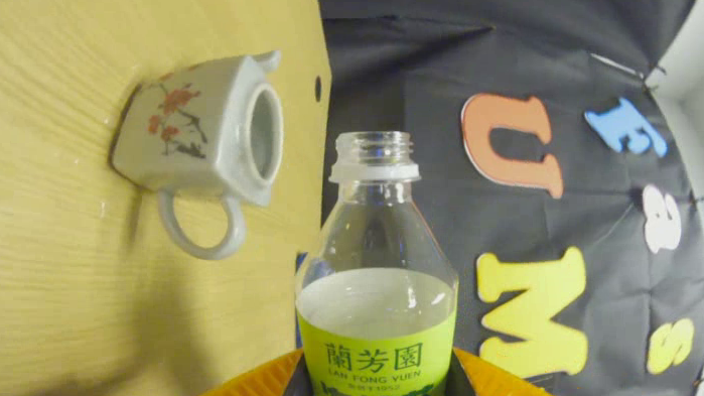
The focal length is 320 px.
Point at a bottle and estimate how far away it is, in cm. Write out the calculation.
Location: (377, 277)
Edge pixels: (296, 297), (454, 310)
Apparent span = sqrt((454 - 296)^2 + (310 - 297)^2) = 159 px
Real span: about 5.7 cm
Depth = focal length * real span / apparent span = 320 * 5.7 / 159 = 11.5 cm
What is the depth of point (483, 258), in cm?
67.7
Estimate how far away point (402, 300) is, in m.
0.10
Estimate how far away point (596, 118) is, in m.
0.92
